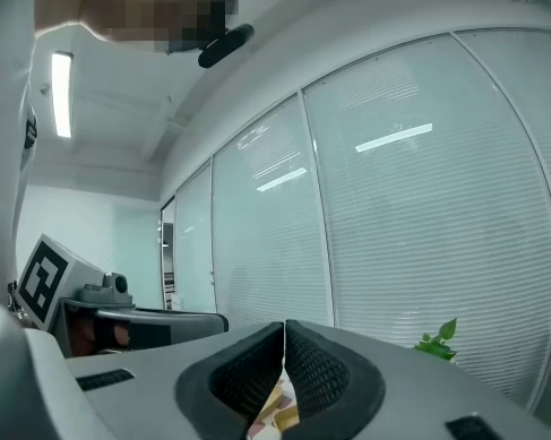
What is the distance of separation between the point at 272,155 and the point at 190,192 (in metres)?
1.280

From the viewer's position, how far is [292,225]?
969 mm

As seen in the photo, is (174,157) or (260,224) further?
(174,157)

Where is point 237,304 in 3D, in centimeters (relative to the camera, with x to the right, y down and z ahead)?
(-29.8, 63.3, 118.0)

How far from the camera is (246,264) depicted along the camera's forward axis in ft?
3.837

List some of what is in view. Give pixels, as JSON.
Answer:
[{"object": "tan container", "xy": [287, 419]}]

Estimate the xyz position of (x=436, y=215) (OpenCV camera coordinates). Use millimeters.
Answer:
(630, -32, 513)

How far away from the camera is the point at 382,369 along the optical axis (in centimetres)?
4.0

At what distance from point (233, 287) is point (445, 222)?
133.4 cm

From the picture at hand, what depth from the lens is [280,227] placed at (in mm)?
1023

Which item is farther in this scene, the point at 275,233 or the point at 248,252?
the point at 248,252

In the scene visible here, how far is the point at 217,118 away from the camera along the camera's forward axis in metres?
1.764

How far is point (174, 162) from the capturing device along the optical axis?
8.261 ft

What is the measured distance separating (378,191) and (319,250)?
401 mm

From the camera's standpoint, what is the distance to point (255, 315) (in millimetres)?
1055

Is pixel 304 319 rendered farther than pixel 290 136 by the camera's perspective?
No

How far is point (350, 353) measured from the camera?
54mm

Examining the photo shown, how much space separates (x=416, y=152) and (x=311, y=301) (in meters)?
0.880
